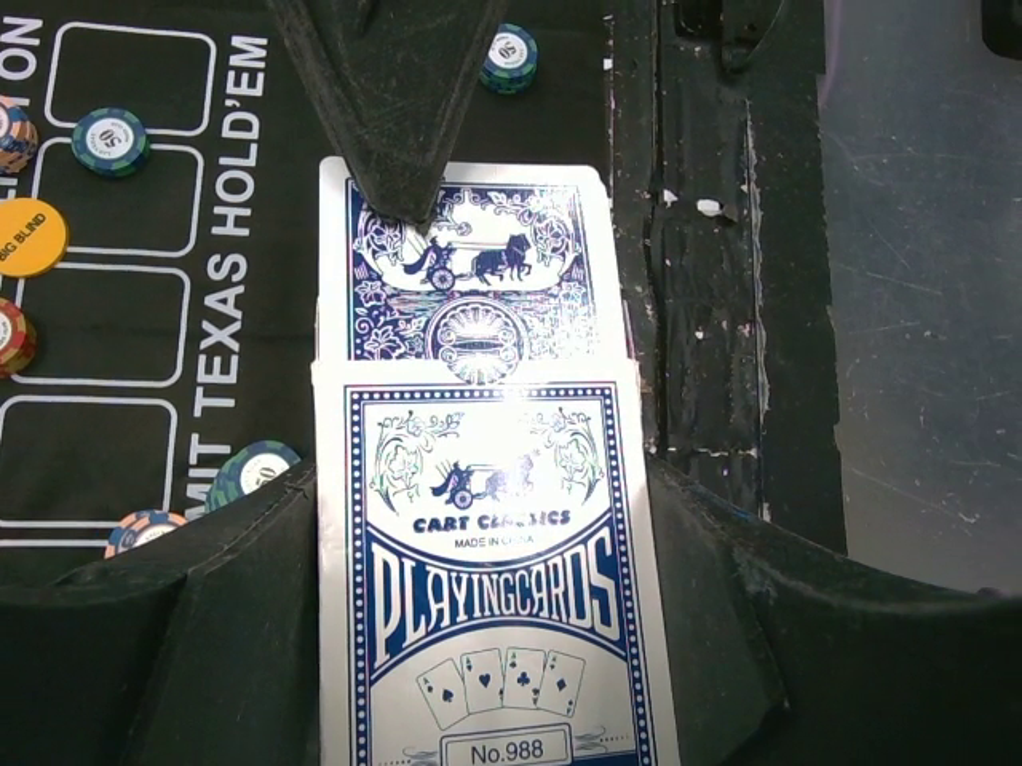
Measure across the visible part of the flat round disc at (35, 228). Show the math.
Actual span ≈ 4.6 cm
Endpoints: (35, 198), (35, 275)
Span in the image = 275 − 198 = 77 px
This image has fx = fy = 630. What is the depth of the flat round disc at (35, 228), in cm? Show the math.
Depth = focal length × actual span ÷ span in the image = 630 × 4.6 ÷ 77 = 37.6 cm
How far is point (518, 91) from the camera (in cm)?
41.8
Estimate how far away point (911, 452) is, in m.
0.413
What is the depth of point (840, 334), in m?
0.420
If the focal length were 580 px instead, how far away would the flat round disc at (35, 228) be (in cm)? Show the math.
Depth = focal length × actual span ÷ span in the image = 580 × 4.6 ÷ 77 = 34.6 cm
